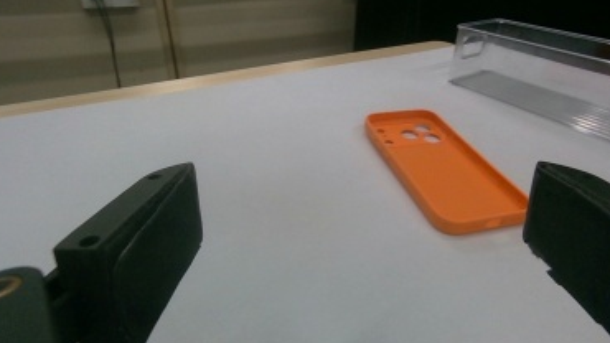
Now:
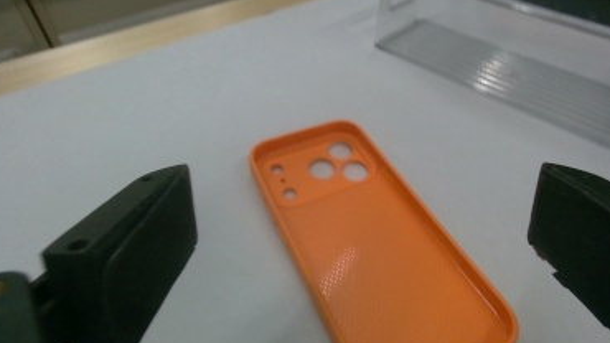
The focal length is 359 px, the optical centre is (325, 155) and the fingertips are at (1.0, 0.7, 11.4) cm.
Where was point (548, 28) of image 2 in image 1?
[588, 76]
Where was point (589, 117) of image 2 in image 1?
out of view
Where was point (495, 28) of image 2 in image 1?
[546, 77]
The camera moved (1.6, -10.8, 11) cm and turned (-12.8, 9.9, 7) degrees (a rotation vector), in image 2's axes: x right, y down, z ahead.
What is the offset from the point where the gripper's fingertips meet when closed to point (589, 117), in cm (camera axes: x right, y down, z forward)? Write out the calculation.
Same point in image 1: out of view, so can't triangulate
Depth by eye ≈ 27.1 cm
Right of the camera ≈ 20.2 cm
Down from the camera ≈ -2.9 cm
From the fingertips = (right, down, depth) - fingertips = (20.2, -2.9, 27.1) - (1.0, 0.7, 11.4) = (19.2, -3.6, 15.7) cm
Would closing now pinch that exact spot? no
